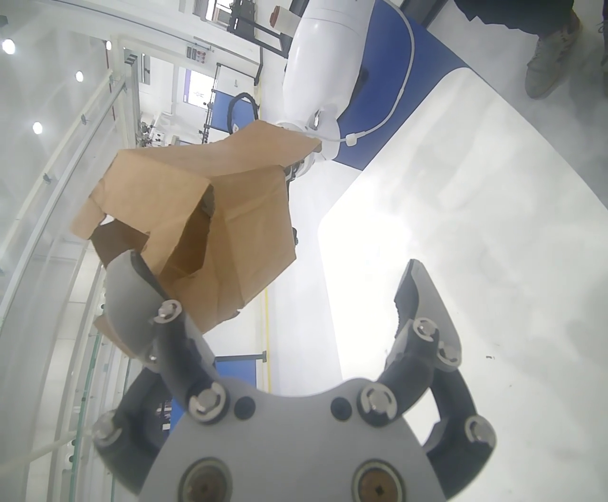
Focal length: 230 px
| pixel (x=293, y=354) vs pixel (x=141, y=352) nearer | Pixel (x=141, y=352). |
| pixel (x=428, y=119) vs pixel (x=100, y=385) nearer | Pixel (x=428, y=119). |
| pixel (x=274, y=420) vs pixel (x=427, y=79) nearer | Pixel (x=274, y=420). |
